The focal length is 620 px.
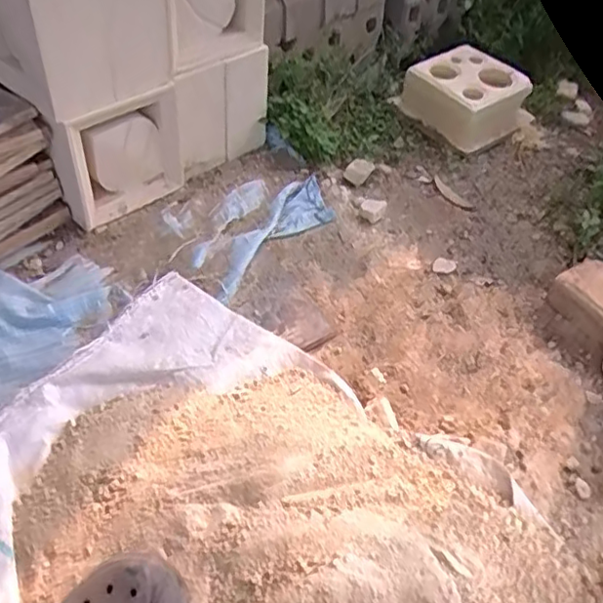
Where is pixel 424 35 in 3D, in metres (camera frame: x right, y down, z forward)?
(0.302, -0.650, 1.515)

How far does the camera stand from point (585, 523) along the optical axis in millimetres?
721

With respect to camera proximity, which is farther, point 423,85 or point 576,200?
point 423,85

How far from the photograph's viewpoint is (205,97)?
1076mm

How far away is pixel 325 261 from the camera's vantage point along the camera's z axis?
1.04m

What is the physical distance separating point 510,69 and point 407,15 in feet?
0.90

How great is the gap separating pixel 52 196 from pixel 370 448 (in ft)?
2.05

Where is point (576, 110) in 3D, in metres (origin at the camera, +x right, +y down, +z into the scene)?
(0.635, -0.441, 1.433)

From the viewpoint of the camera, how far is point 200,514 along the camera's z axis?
2.128 feet

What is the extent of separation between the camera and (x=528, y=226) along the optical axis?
1.12 m

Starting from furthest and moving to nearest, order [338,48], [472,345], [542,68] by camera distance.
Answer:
[542,68] > [338,48] > [472,345]

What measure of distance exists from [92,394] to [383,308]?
1.467ft

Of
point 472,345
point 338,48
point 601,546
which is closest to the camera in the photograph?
point 601,546

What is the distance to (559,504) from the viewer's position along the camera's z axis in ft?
2.41

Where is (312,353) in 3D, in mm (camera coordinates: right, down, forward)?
(16, 76, 901)

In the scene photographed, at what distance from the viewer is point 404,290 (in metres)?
1.00

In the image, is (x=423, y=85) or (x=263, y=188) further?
(x=423, y=85)

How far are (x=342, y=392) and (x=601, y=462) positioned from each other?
1.115ft

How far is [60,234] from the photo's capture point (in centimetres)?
100.1

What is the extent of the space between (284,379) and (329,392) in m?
0.07

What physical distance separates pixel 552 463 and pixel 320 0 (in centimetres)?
98.7

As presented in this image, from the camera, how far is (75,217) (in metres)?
1.02

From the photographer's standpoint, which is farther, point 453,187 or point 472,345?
point 453,187
